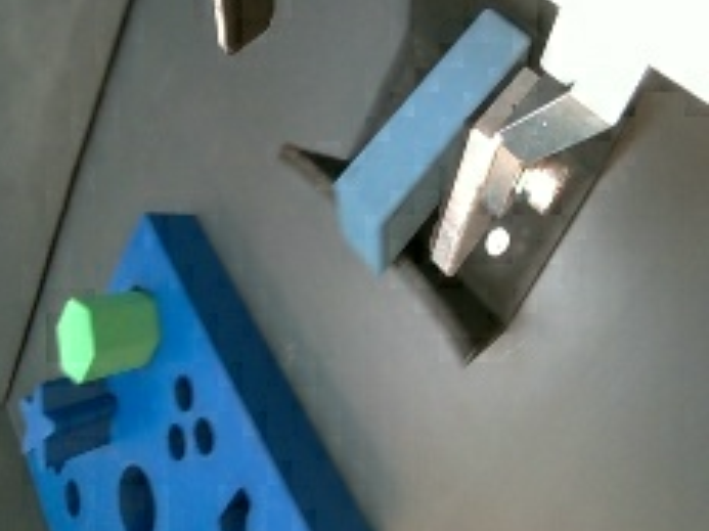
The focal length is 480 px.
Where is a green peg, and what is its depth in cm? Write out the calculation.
Location: (99, 336)
Endpoints: (61, 341), (158, 330)
Size in pixels = √((158 - 61)² + (341 - 330)²) = 98 px
Physical size ≈ 6.1 cm
Depth = focal length × physical size / size in pixels = 480 × 6.1 / 98 = 29.9 cm
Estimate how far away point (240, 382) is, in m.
0.303
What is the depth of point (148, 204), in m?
0.418
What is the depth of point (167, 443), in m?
0.327
